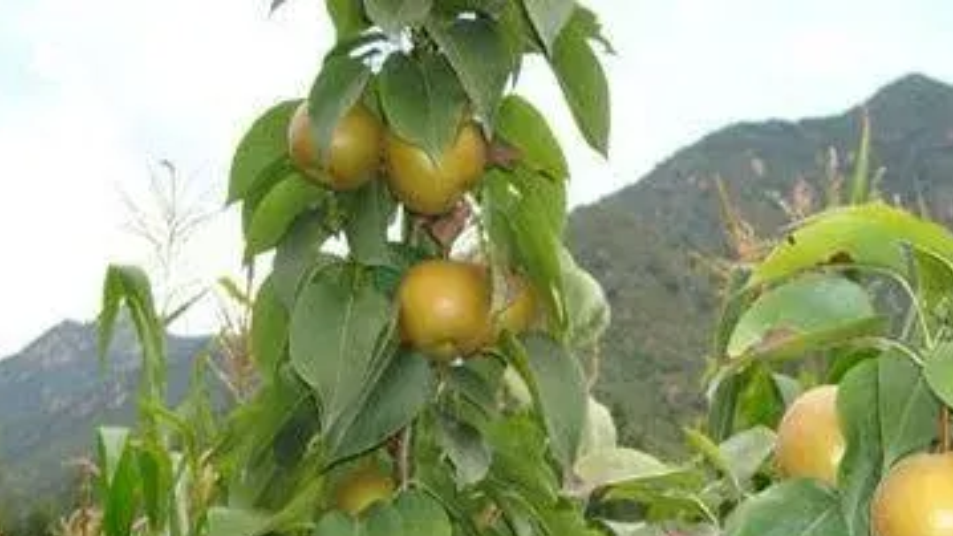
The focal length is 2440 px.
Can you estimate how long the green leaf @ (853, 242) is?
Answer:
A ruler laid along the green leaf @ (853, 242) would read about 0.3 feet.
